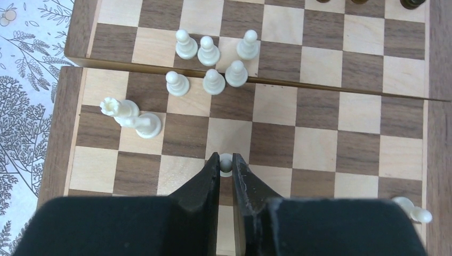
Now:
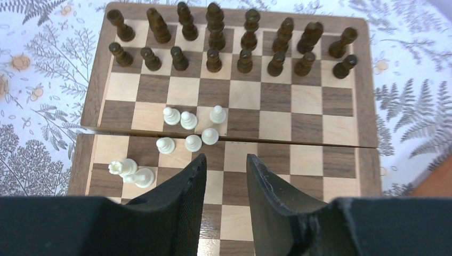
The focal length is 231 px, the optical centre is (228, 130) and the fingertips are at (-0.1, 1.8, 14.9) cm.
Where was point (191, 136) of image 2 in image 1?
[212, 71]
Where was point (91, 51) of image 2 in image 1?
out of view
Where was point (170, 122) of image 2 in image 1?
[183, 55]
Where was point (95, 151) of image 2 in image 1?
[83, 89]
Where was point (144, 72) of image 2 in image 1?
out of view
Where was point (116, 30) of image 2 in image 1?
out of view
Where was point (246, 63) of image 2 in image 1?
out of view
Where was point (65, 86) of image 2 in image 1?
[46, 8]
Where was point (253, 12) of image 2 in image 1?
out of view
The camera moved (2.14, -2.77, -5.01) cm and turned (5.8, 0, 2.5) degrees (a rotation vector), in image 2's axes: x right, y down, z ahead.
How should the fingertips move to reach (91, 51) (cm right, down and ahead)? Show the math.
Same point in image 1: out of view, so can't triangulate
Depth ≈ 26.8 cm
Right of the camera ≈ -16.1 cm
Down from the camera ≈ -9.3 cm
Offset = (right, down, depth) − fingertips = (-16.1, -9.3, 26.8) − (-0.1, 1.8, 14.9) = (-16.0, -11.1, 11.9) cm
If I closed now, would that point be between the fingertips? no
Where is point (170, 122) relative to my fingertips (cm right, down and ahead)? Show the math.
Same point in image 1: (183, 55)
Lens distortion: small
Corrected for the turn = (183, 55) rotated by (-5.8, 0, -2.5) degrees = (182, 82)
Disparity in y = 82 − 122 = -40 px
Pixels from centre = 82 − 130 = -48 px
Depth = (focal length × move down − pixels from centre × move ahead) ÷ disparity = (231 × (-2.77) − (-48) × (-5.01)) ÷ (-40) = (-639.87 − 240.48) ÷ (-40) = -880.35 ÷ (-40) = 22.0 cm
Right of the camera = (x − centre x) × depth ÷ focal length = (170 − 228) × 22.0 ÷ 231 = -5.5 cm
Down from the camera = (y − centre y) × depth ÷ focal length = (122 − 130) × 22.0 ÷ 231 = -0.8 cm
Offset = (right, down, depth) − fingertips = (-5.5, -0.8, 22.0) − (-0.1, 1.8, 14.9) = (-5.4, -2.6, 7.1) cm
If I closed now, would that point be between the fingertips? no
